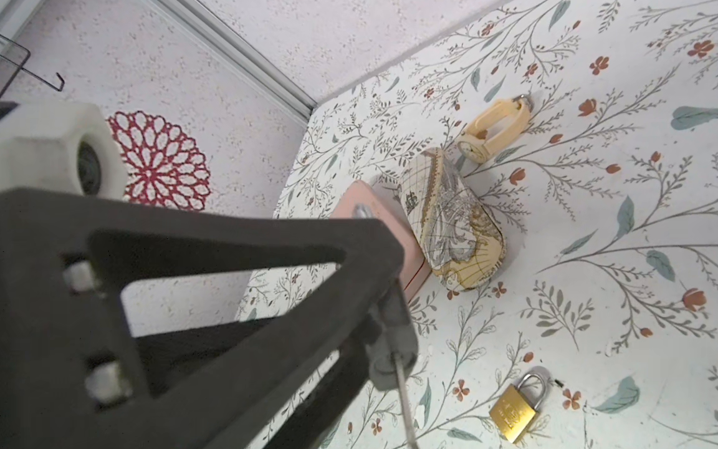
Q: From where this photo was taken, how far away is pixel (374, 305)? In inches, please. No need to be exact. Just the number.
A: 4
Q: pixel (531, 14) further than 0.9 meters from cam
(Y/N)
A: N
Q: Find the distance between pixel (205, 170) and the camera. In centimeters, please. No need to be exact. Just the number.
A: 72
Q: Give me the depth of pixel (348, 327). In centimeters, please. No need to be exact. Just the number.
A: 9
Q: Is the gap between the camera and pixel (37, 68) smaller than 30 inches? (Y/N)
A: Y
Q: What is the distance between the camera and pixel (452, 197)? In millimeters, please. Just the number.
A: 341
